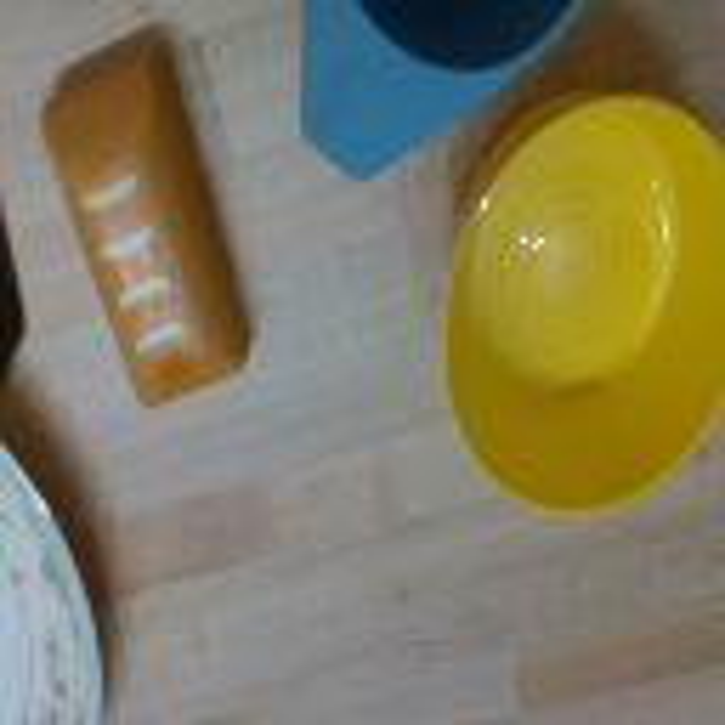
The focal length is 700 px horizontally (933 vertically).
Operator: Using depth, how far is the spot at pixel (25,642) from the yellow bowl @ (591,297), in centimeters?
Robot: 28.3 cm
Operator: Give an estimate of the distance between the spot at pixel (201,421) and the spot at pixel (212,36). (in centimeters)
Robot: 11.9 cm
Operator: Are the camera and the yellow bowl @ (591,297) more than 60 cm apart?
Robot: no
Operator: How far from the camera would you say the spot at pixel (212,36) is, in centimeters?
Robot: 25.3 cm
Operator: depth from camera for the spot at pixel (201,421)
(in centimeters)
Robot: 30.3 cm
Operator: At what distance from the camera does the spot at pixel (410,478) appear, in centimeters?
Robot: 31.4 cm
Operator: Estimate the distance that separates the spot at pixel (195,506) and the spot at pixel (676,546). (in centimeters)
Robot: 22.1 cm
